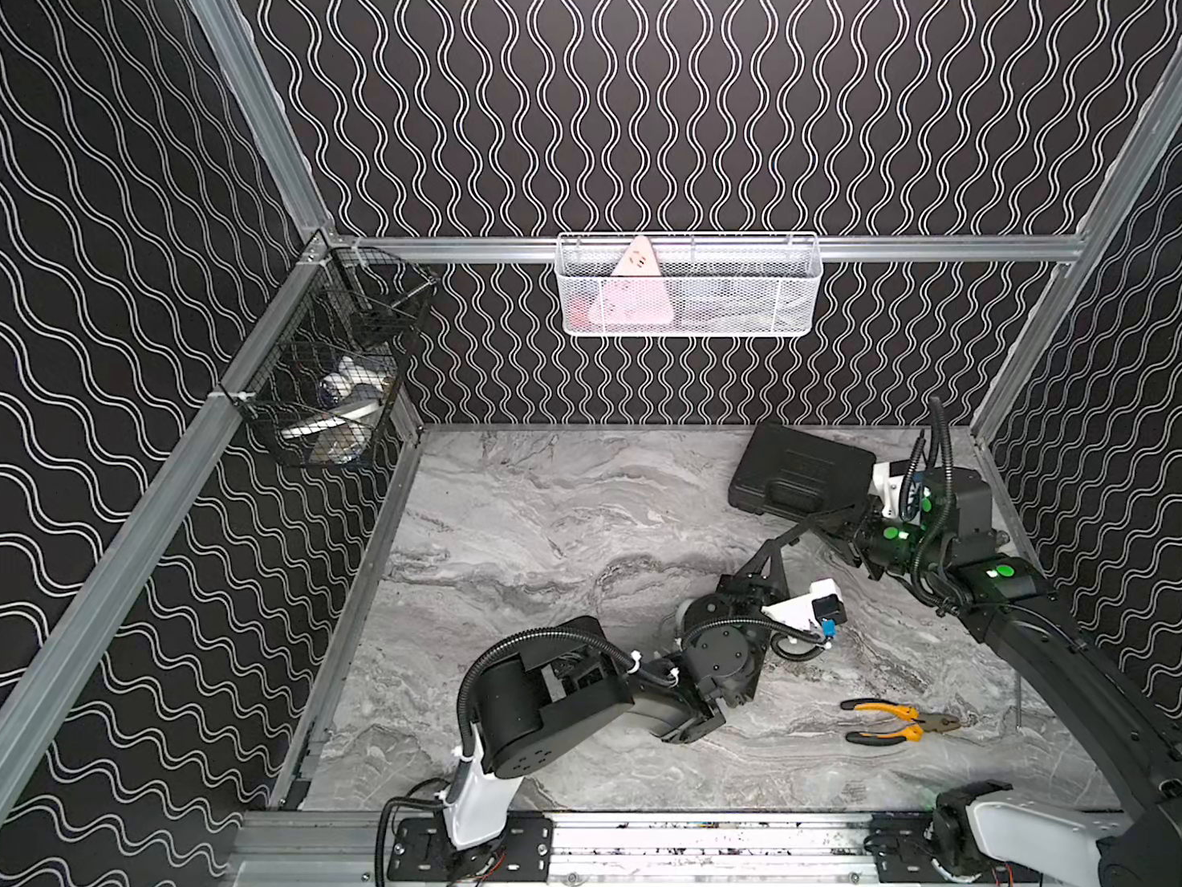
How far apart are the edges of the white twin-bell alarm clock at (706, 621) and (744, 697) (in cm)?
10.1
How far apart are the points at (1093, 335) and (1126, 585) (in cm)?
39.3
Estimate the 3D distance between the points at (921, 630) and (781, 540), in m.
0.337
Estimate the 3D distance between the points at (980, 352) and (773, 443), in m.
0.421
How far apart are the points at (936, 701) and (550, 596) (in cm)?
61.5
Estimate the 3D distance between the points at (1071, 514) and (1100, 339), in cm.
28.0
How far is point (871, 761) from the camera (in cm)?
83.1
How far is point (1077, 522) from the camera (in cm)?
97.7
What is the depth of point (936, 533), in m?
0.624
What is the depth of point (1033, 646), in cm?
51.5
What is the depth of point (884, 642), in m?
0.944
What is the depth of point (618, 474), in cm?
115.7
